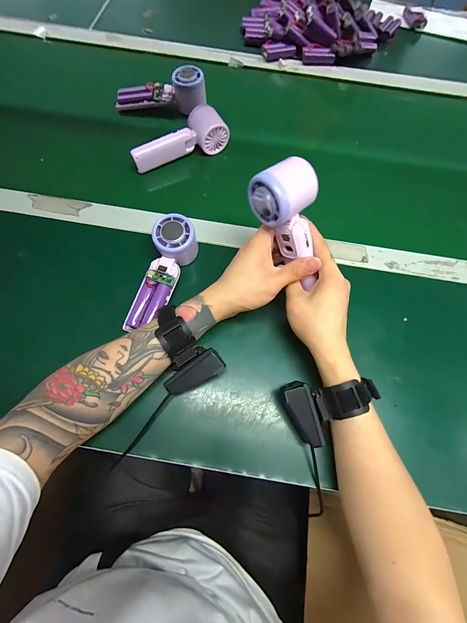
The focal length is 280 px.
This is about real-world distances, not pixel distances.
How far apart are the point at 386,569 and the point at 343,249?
380 mm

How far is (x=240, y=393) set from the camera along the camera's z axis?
36.0cm

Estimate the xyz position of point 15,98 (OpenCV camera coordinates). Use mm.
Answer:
(-642, -626, 834)

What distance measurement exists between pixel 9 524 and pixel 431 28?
1097 millimetres

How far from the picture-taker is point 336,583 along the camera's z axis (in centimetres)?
37.3

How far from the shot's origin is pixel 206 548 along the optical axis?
39.6 centimetres

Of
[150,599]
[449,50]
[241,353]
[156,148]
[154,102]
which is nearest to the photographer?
[150,599]

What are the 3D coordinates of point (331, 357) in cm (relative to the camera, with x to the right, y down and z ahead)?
(10.7, 4.9, 30.9)

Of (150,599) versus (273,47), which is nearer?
(150,599)

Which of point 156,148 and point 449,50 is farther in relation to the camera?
point 449,50

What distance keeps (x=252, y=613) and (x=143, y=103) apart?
783 mm

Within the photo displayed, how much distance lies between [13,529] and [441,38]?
109.7 centimetres

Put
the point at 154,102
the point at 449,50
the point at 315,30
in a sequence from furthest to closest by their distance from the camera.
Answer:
the point at 449,50
the point at 315,30
the point at 154,102

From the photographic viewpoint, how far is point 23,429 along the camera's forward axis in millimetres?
257

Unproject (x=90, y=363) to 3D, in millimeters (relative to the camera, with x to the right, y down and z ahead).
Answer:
(-149, 55, 296)

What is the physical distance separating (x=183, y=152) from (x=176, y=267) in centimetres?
22.8

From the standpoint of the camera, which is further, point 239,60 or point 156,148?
point 239,60

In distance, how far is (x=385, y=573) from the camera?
0.839 ft

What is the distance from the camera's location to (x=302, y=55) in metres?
0.59

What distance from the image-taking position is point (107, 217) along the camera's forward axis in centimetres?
44.4

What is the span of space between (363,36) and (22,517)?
91.8 cm

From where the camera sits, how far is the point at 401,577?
0.25 metres

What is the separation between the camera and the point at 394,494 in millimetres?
268
